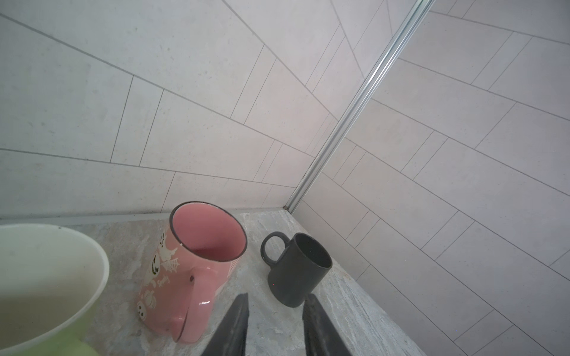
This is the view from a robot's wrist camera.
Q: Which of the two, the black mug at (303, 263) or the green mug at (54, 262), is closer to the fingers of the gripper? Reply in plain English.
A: The jaws are nearer to one of the black mug at (303, 263) and the green mug at (54, 262), namely the green mug.
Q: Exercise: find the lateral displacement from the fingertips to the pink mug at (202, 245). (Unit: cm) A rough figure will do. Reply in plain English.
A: Lining my fingers up with the pink mug at (202, 245) takes a sideways move of 9 centimeters to the left.
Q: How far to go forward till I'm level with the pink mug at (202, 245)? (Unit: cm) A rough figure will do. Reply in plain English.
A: To be level with the pink mug at (202, 245), the gripper must still advance 14 centimeters.
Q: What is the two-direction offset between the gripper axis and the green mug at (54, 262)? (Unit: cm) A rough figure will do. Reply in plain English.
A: The sideways and vertical offset from the gripper's axis to the green mug at (54, 262) is 16 centimeters to the left and 2 centimeters down.
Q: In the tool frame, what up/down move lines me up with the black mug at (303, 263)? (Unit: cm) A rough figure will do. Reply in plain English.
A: The TCP, moving up or down in the gripper frame to center on the black mug at (303, 263), needs to go 16 centimeters down.
